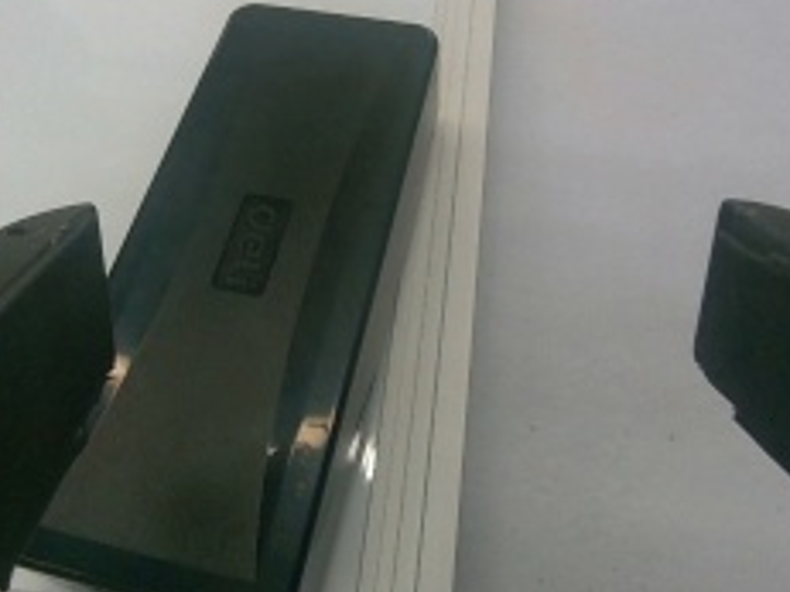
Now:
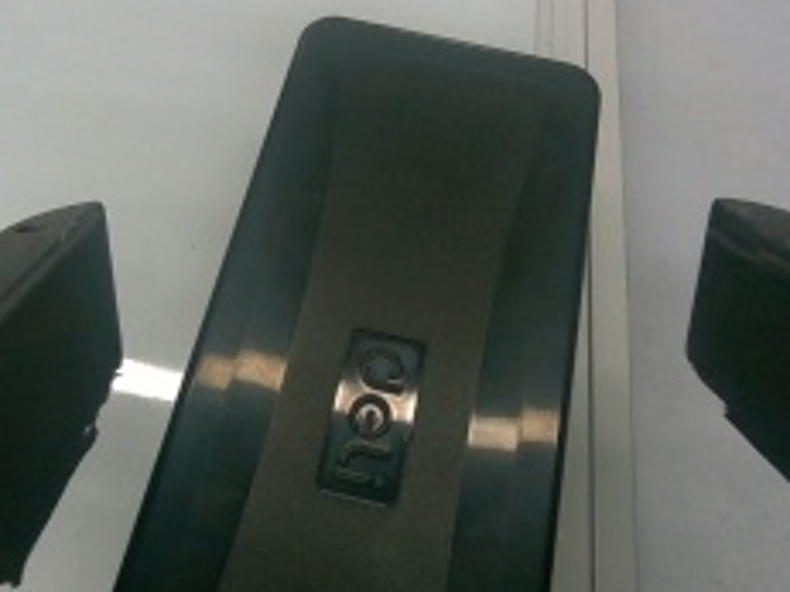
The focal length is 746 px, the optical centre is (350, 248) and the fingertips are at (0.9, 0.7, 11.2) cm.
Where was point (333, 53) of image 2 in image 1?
[247, 31]
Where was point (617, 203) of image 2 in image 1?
[479, 145]
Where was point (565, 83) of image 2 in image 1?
[411, 37]
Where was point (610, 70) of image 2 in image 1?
[486, 42]
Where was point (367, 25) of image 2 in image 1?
[275, 8]
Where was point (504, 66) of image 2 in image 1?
[367, 29]
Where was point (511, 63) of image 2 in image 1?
[372, 26]
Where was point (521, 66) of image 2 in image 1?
[380, 28]
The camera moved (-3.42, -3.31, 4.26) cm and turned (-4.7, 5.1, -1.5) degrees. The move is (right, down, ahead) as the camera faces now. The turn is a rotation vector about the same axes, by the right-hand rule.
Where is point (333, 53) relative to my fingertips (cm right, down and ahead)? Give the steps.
Match in image 1: (247, 31)
Lens distortion: small
Without the rotation = (247, 31) rotated by (4.7, -5.1, 1.5) degrees = (181, -45)
Parallax in x = 181 - 333 = -152 px
Pixels from centre = 181 - 350 = -169 px
Depth = (focal length * move right - pixels from centre * move ahead) / parallax = (746 * (-3.42) - (-169) * 4.26) / (-152) = (-2551.32 - (-719.94)) / (-152) = -1831.38 / (-152) = 12.0 cm
Right of the camera = (x - centre x) * depth / focal length = (333 - 350) * 12.0 / 746 = -0.3 cm
Down from the camera = (y - centre y) * depth / focal length = (53 - 248) * 12.0 / 746 = -3.1 cm
Offset = (right, down, depth) - fingertips = (-0.3, -3.1, 12.0) - (0.9, 0.7, 11.2) = (-1.2, -3.8, 0.8) cm
Would the fingertips close on that exact spot? no
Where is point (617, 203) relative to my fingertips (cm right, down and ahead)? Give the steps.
Match in image 1: (479, 145)
Lens distortion: small
Without the rotation = (479, 145) rotated by (4.7, -5.1, 1.5) degrees = (416, 86)
Parallax in x = 416 - 617 = -201 px
Pixels from centre = 416 - 350 = 66 px
Depth = (focal length * move right - pixels from centre * move ahead) / parallax = (746 * (-3.42) - 66 * 4.26) / (-201) = (-2551.32 - 281.16) / (-201) = -2832.48 / (-201) = 14.1 cm
Right of the camera = (x - centre x) * depth / focal length = (617 - 350) * 14.1 / 746 = 5.0 cm
Down from the camera = (y - centre y) * depth / focal length = (203 - 248) * 14.1 / 746 = -0.9 cm
Offset = (right, down, depth) - fingertips = (5.0, -0.9, 14.1) - (0.9, 0.7, 11.2) = (4.1, -1.6, 2.9) cm
Would the fingertips close on that exact spot? no
